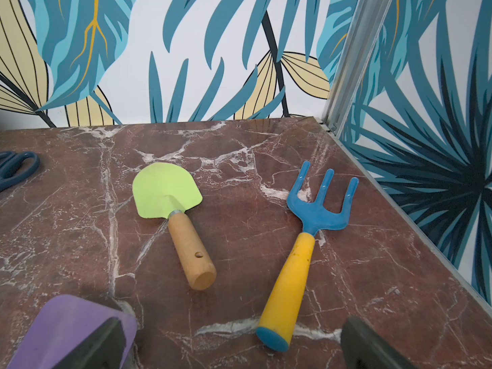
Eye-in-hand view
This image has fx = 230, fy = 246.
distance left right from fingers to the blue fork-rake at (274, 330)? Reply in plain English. Should be 1.2 in right.
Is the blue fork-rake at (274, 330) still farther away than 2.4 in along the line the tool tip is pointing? no
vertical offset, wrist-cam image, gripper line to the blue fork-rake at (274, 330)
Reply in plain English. Nudge it 2.4 in down.
